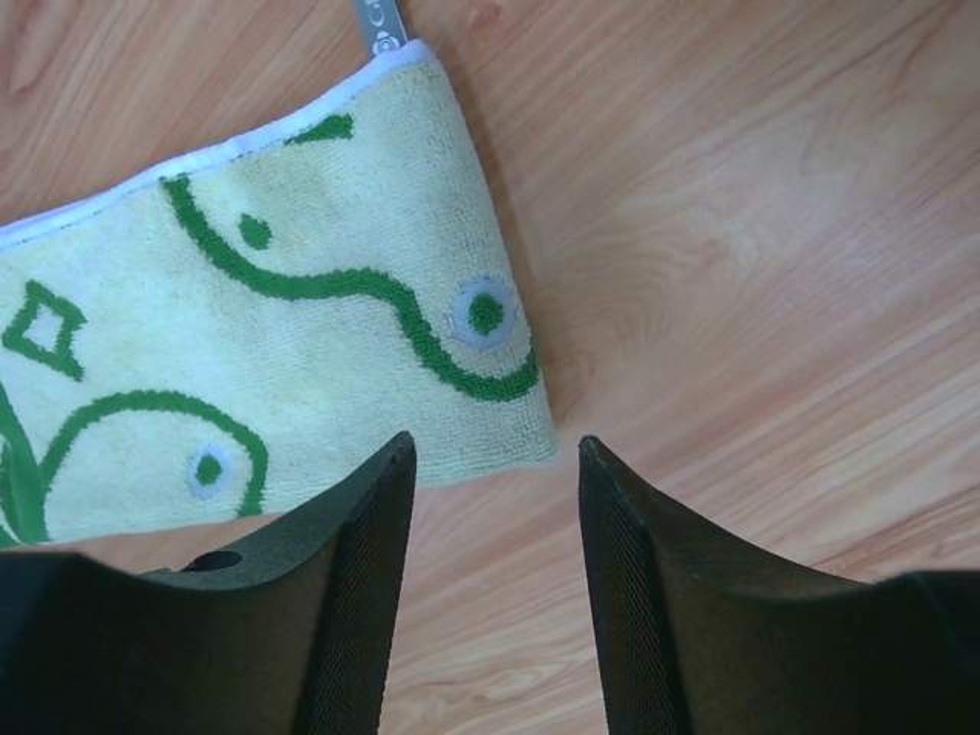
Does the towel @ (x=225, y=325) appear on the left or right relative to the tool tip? left
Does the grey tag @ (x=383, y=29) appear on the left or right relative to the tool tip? left
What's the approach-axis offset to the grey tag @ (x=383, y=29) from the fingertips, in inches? 3.8 in
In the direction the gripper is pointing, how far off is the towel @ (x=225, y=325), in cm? 5.4 cm
